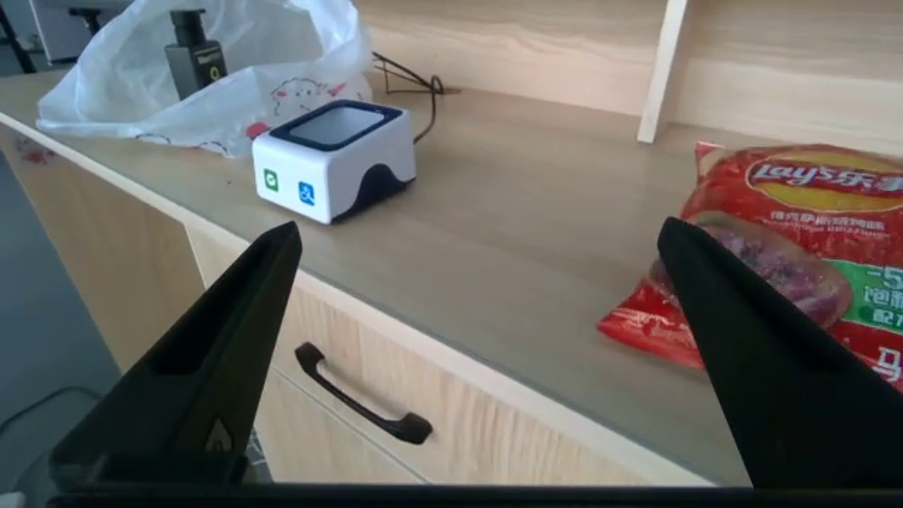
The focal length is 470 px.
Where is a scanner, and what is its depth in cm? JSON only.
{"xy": [335, 160], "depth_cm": 35.0}
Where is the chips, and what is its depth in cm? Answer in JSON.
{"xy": [790, 242], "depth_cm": 22.7}
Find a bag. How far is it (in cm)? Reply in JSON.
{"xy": [289, 92], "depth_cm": 49.8}
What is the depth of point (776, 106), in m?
0.470
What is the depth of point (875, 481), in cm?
6.3
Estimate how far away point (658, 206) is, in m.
0.359
